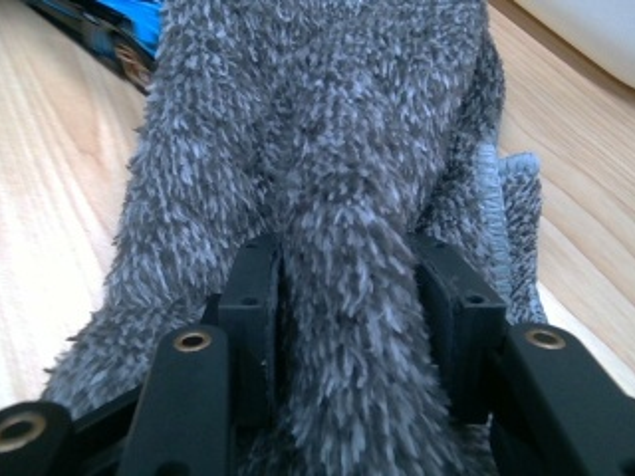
viewer distance to pixel (380,254) = 2.9 in
pixel (626,365) to pixel (219,203) depth separation = 0.9 in
pixel (0,290) depth = 4.3 in
